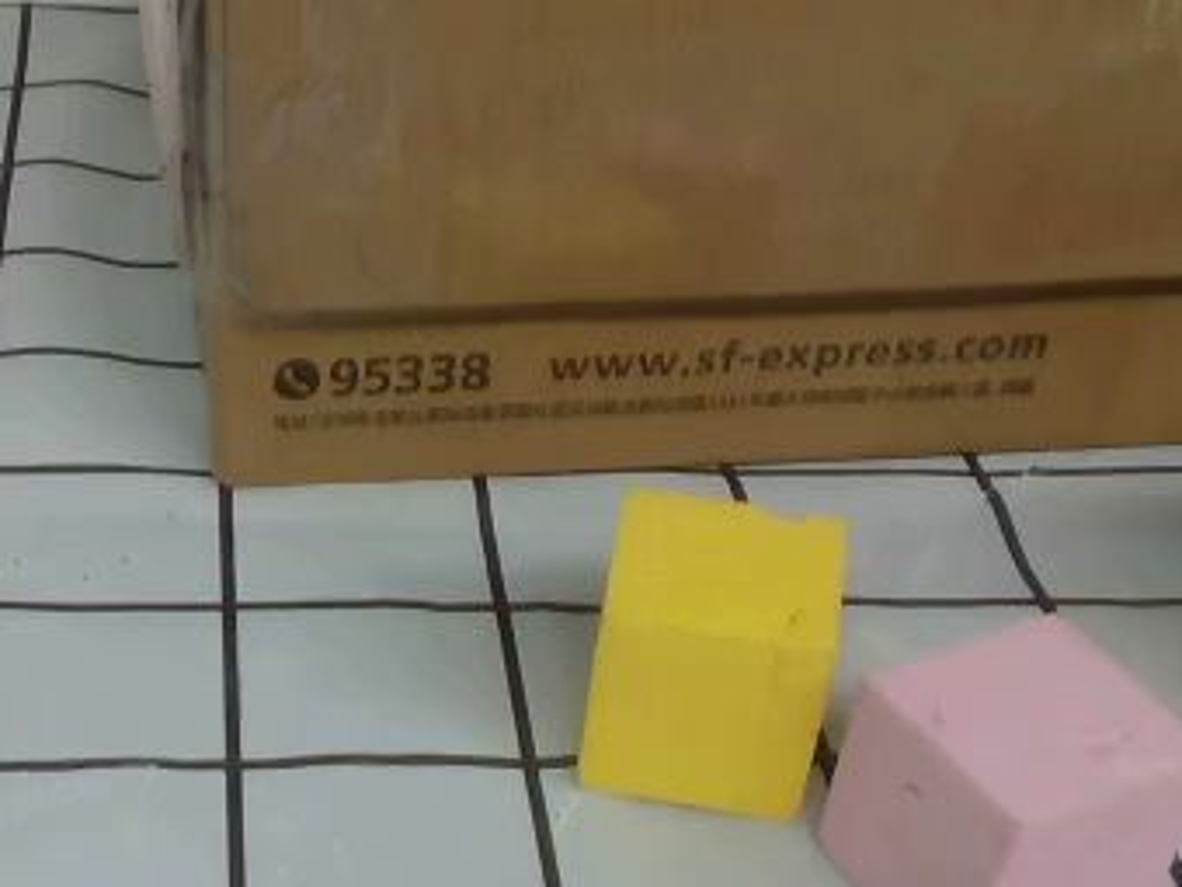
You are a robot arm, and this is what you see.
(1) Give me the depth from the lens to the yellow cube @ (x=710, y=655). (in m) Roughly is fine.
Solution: The z-distance from the camera to the yellow cube @ (x=710, y=655) is 0.32 m.
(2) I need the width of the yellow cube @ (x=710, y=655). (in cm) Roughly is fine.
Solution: The width across the yellow cube @ (x=710, y=655) works out to 4 cm.
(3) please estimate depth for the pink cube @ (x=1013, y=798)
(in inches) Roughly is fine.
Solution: The depth of the pink cube @ (x=1013, y=798) is 12 in.
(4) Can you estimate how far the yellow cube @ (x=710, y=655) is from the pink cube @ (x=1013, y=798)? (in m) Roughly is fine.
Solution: Going straight from the pink cube @ (x=1013, y=798) to the yellow cube @ (x=710, y=655) covers 0.05 m.
